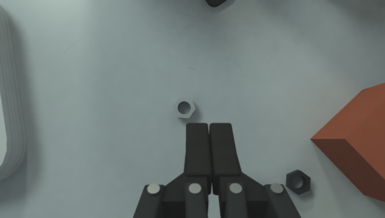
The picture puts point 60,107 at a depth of 20 cm.
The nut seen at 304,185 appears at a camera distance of 18 cm.
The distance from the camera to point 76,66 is 20 cm.
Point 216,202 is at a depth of 19 cm.
